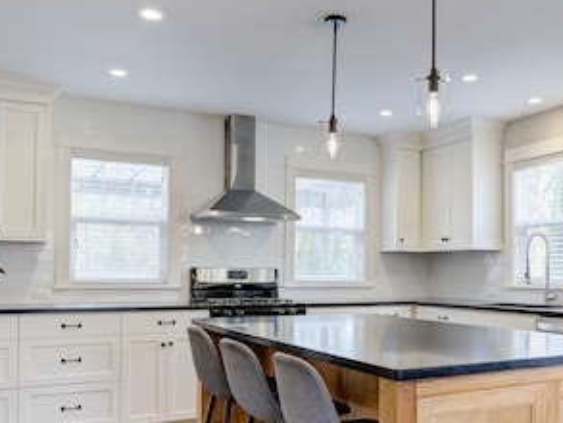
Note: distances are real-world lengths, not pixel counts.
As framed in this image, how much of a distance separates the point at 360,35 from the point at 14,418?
11.0 feet

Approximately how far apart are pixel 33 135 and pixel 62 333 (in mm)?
1415

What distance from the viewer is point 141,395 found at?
492 cm

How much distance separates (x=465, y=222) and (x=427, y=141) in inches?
39.5

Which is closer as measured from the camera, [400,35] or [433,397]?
[433,397]

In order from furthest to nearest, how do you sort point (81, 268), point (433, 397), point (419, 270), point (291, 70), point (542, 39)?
1. point (419, 270)
2. point (81, 268)
3. point (291, 70)
4. point (542, 39)
5. point (433, 397)

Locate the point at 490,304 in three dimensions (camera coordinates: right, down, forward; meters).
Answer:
(1.73, 0.77, 5.26)

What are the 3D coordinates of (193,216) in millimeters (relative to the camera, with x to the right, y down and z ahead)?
(-703, 51, 5632)

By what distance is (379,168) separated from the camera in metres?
6.51

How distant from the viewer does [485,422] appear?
191cm

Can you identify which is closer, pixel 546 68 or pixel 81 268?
pixel 546 68

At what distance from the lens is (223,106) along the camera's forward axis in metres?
5.60

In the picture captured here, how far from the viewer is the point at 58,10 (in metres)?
3.72

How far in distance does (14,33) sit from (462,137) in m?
3.51

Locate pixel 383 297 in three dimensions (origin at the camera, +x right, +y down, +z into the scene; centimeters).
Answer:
(102, 85, 646)

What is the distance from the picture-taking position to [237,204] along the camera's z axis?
5559mm

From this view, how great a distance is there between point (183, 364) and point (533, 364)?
11.6ft

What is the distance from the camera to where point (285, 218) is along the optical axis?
5572 millimetres

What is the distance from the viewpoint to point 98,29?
13.0 feet

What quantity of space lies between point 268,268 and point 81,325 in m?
1.74

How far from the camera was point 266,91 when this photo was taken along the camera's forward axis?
506 cm

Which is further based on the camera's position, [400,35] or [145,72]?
[145,72]

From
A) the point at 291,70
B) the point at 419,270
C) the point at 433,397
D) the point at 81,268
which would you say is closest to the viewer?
the point at 433,397
